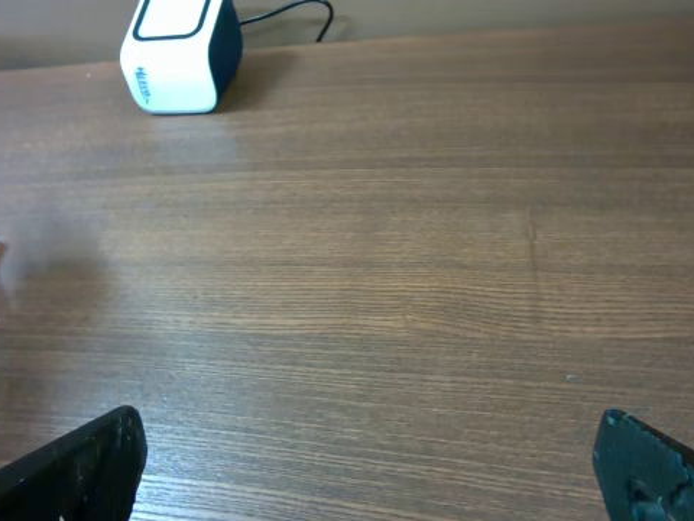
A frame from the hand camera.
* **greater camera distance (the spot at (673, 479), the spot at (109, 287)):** the spot at (109, 287)
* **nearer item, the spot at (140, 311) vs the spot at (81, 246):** the spot at (140, 311)
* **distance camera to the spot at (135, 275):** 32.6 centimetres
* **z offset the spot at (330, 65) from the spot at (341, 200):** 14.5 centimetres
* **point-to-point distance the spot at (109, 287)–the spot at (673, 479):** 33.0 centimetres
